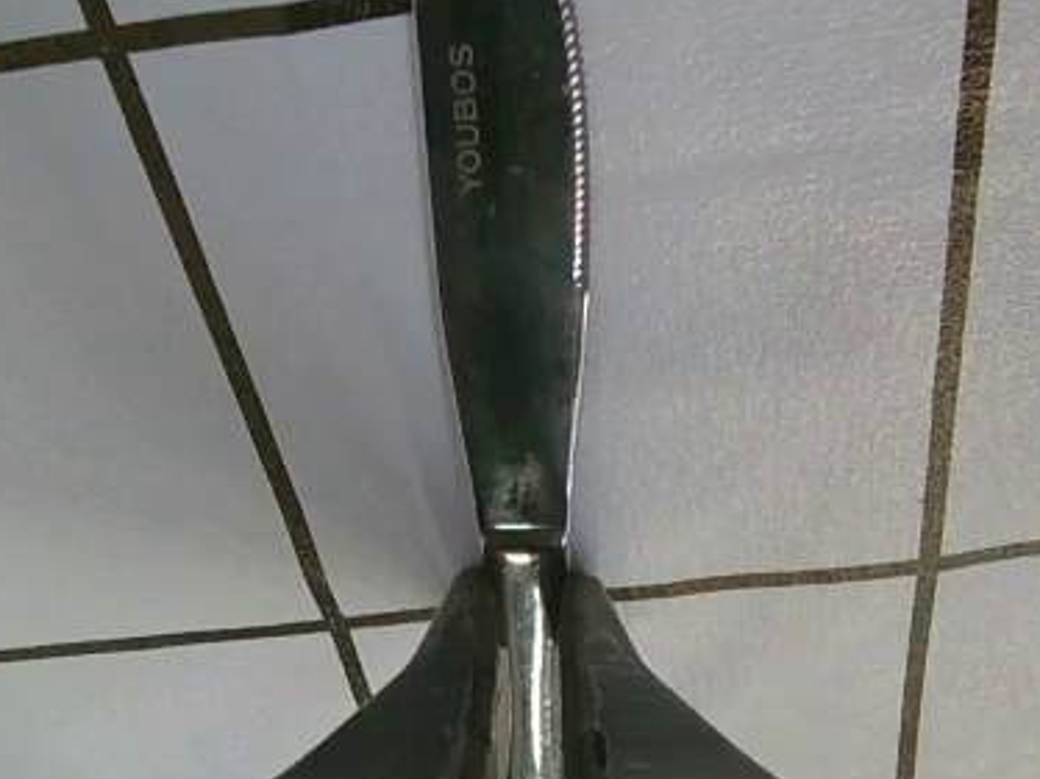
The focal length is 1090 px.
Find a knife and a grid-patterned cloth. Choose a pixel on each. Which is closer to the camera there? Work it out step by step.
Knife: pixel (504, 118), depth: about 10.5 cm
Grid-patterned cloth: pixel (59, 477), depth: about 13.7 cm
Depths: 10.5 < 13.7
Answer: knife
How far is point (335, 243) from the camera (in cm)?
11.7
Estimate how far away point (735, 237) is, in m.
0.12
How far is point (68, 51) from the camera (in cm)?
10.4
